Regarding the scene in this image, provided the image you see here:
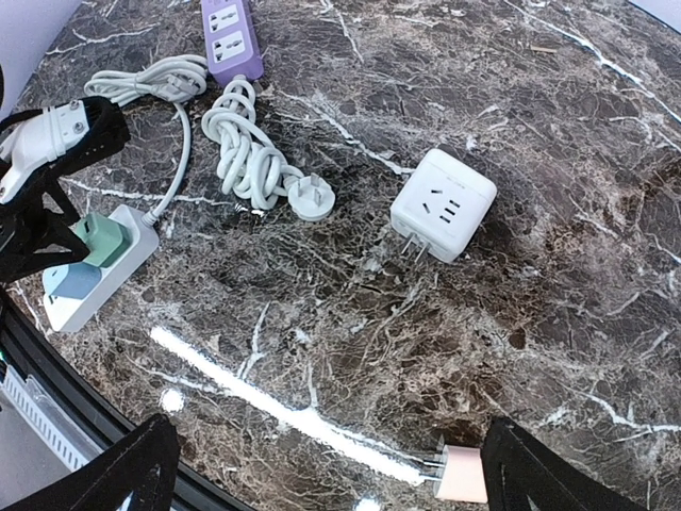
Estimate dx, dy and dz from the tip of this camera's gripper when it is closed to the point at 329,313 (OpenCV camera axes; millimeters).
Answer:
(-1, -6, 197)

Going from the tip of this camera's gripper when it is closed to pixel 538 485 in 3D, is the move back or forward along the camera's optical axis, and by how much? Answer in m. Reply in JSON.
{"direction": "back", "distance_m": 0.032}

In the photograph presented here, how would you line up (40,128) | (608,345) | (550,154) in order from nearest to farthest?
1. (40,128)
2. (608,345)
3. (550,154)

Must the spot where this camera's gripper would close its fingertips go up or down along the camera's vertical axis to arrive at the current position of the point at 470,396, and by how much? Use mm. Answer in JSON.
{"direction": "down", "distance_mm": 59}

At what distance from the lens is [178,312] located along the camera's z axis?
314 mm

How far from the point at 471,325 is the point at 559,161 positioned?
0.17 meters

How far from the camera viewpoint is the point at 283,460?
0.907 ft

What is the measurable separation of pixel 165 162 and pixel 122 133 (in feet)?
0.50

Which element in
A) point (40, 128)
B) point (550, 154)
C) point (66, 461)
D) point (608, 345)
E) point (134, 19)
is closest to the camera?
point (40, 128)

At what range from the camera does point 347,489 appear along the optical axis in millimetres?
263

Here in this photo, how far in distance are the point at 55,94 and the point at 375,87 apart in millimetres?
482

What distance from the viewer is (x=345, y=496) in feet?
0.86

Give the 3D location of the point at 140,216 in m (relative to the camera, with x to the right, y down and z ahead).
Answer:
(-0.185, -0.039, 0.322)

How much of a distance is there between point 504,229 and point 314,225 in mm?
159

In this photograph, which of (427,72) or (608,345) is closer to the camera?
(608,345)

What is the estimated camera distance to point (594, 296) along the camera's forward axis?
9.96 inches

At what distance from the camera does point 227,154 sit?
0.28 metres

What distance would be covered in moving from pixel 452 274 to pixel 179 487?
0.32 meters

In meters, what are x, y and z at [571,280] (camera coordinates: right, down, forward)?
(0.202, 0.020, 0.259)

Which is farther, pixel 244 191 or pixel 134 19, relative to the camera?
pixel 134 19

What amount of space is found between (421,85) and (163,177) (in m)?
0.27

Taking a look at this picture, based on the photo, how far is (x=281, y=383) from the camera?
11.33 inches

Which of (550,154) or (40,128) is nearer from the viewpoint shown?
(40,128)

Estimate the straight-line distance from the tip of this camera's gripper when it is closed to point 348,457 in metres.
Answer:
0.21

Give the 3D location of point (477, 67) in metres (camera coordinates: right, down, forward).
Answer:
(0.142, -0.183, 0.302)

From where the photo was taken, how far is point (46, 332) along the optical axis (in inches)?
13.49

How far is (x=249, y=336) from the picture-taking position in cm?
29.8
